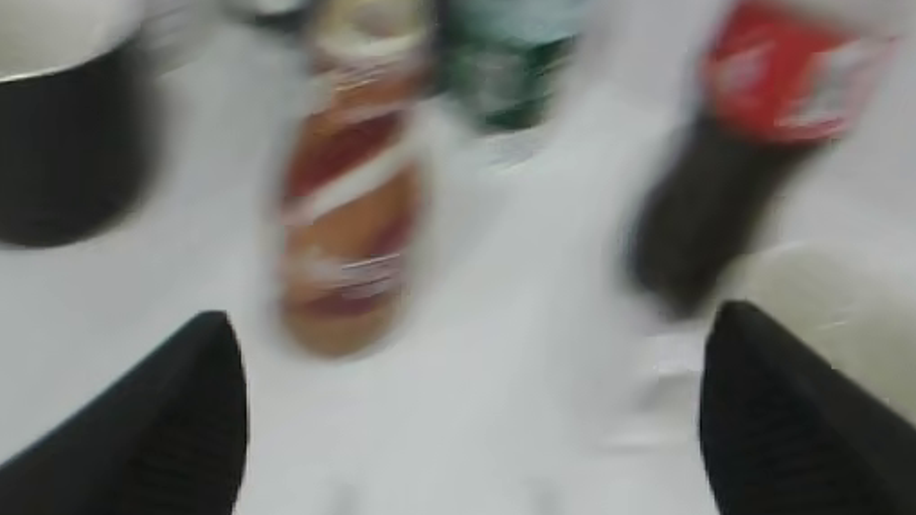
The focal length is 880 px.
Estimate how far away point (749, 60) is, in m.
0.28
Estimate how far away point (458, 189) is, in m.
0.37
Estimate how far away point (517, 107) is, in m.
0.39
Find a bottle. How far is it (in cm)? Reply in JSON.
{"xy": [796, 58], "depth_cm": 26.9}
